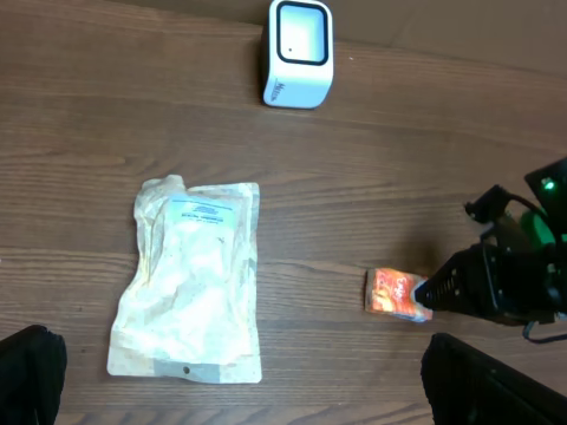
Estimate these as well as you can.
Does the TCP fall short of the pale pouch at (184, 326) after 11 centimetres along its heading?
yes
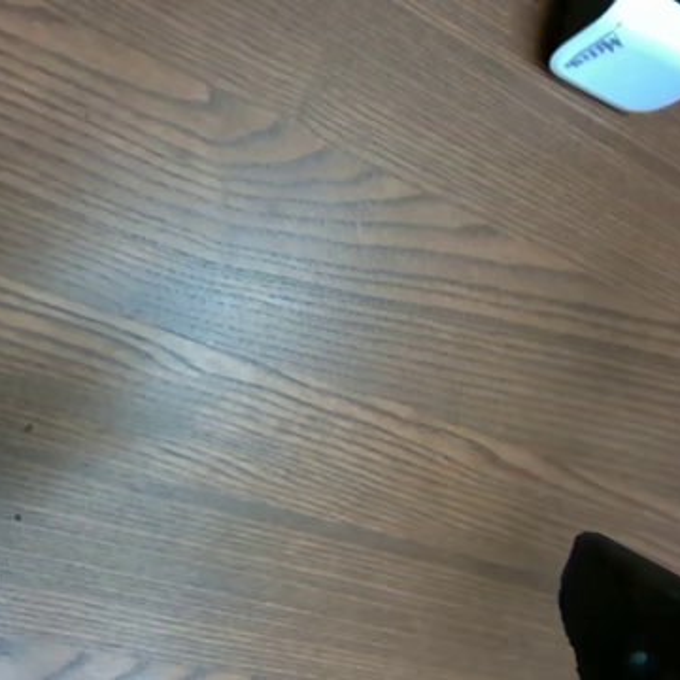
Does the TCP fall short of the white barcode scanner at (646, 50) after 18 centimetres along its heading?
yes
